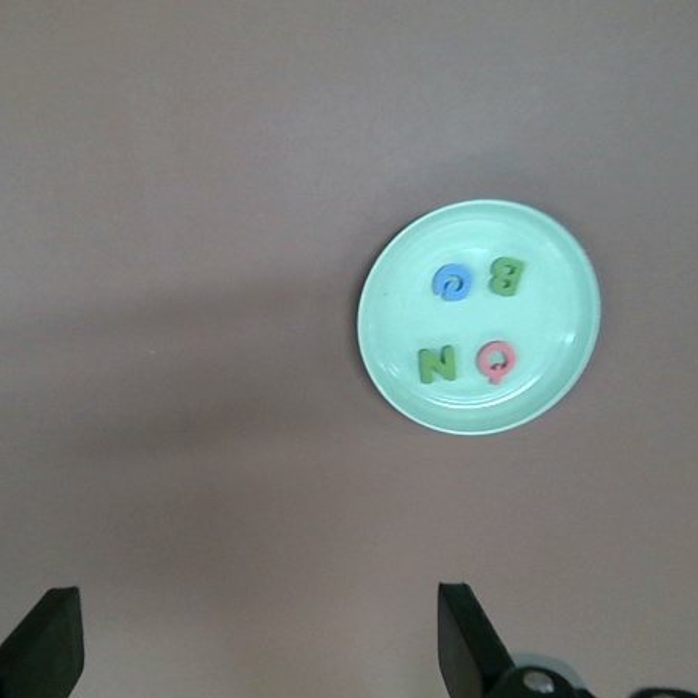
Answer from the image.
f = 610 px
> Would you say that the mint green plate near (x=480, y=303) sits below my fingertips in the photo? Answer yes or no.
no
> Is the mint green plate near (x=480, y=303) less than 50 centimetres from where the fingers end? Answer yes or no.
yes
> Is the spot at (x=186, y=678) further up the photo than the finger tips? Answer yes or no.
no
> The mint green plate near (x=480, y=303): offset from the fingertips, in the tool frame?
right: 17.0 centimetres, then up: 8.1 centimetres, then forward: 36.5 centimetres
